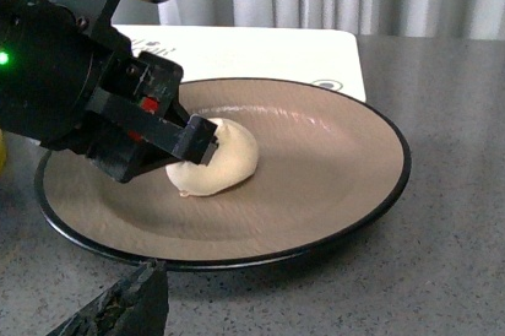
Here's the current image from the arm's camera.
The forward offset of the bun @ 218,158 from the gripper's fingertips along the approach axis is 173mm.
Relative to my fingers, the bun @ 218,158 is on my left.
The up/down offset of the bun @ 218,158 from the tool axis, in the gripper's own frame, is 70mm down.
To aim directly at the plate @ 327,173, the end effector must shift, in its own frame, down.
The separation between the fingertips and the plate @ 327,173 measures 222mm.
